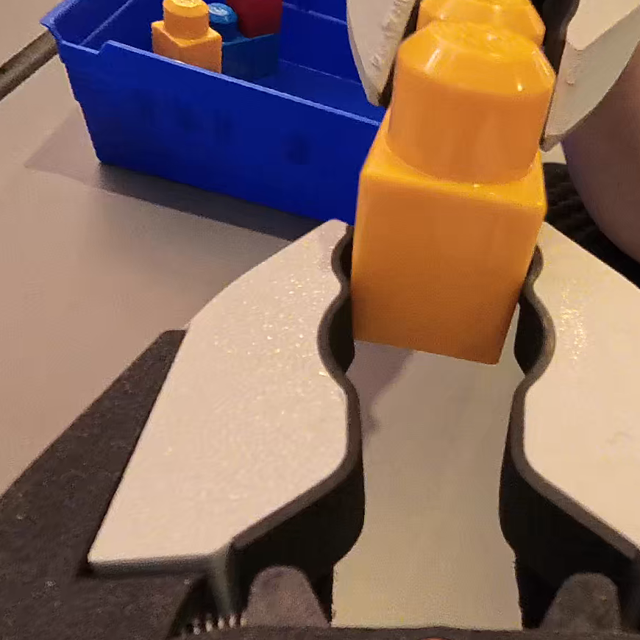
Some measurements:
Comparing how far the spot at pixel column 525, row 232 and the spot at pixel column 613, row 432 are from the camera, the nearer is the spot at pixel column 613, row 432.
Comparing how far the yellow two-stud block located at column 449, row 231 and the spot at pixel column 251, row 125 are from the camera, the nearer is the yellow two-stud block located at column 449, row 231.
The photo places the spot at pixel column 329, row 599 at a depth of 28.4cm.
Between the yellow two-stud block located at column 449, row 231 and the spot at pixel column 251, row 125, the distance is 28.7cm.
